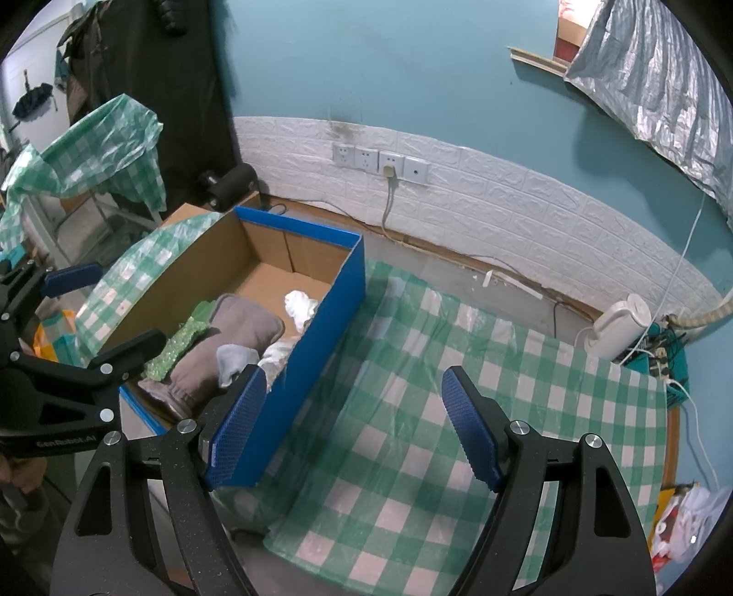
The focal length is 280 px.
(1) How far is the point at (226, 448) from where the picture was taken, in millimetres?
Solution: Roughly 72 millimetres.
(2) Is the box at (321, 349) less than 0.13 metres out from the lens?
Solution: no
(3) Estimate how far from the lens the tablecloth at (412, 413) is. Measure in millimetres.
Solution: It's roughly 309 millimetres from the lens.
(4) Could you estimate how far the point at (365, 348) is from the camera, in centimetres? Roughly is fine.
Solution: It's roughly 35 centimetres from the lens.
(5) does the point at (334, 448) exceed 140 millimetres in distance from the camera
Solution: yes
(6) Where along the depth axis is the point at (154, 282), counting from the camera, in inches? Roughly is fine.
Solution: Close to 12 inches.
